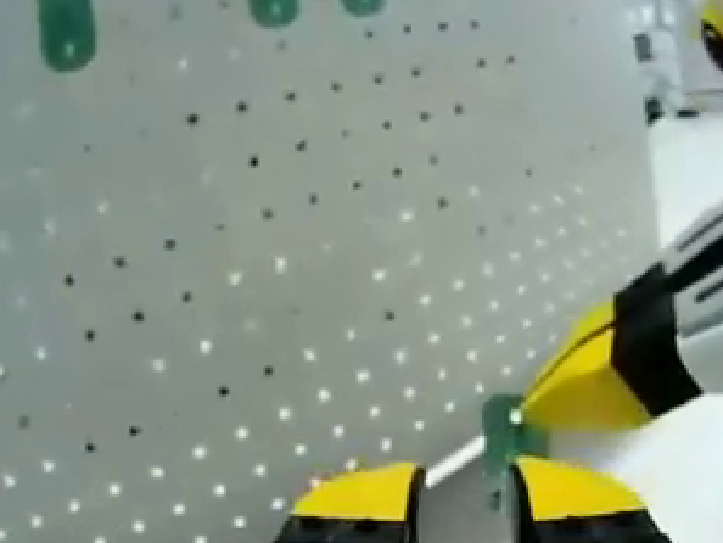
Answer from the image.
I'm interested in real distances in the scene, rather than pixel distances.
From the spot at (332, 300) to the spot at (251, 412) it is 0.074 m.
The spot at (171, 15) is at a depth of 0.208 m.
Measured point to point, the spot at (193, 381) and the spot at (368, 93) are 0.173 m apart.
